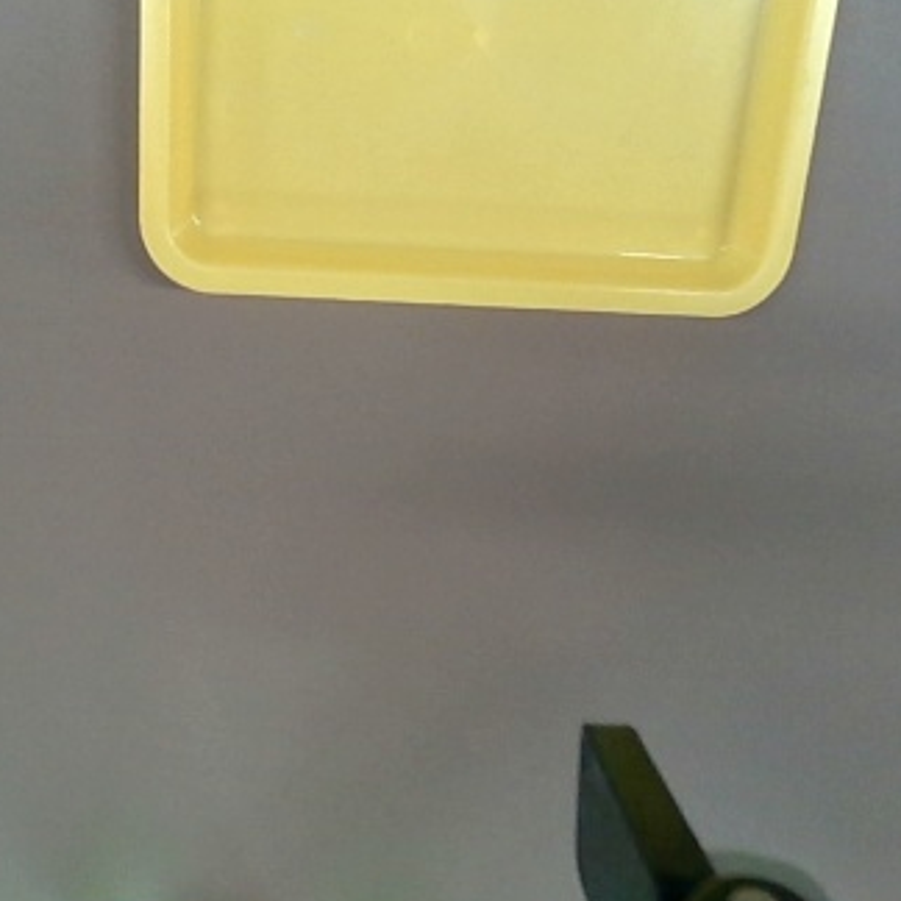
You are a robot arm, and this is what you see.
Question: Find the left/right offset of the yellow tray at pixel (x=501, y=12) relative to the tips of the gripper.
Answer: Something like 3.7 in to the right.

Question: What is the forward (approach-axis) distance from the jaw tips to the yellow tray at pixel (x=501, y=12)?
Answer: 15.6 in in the pointing direction.

